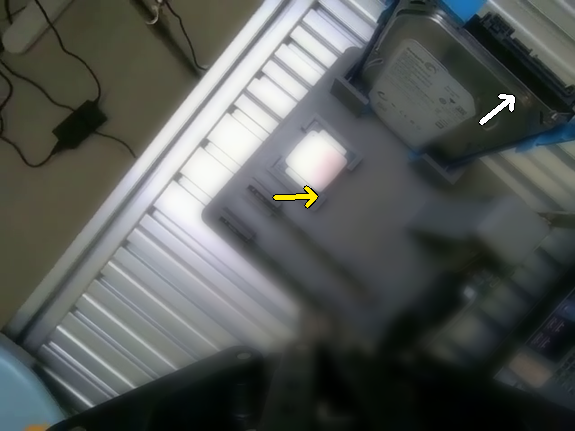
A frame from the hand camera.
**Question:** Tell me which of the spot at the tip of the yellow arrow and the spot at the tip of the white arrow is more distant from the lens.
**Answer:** The spot at the tip of the yellow arrow

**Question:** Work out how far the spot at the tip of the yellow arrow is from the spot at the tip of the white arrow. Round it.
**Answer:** 16 cm

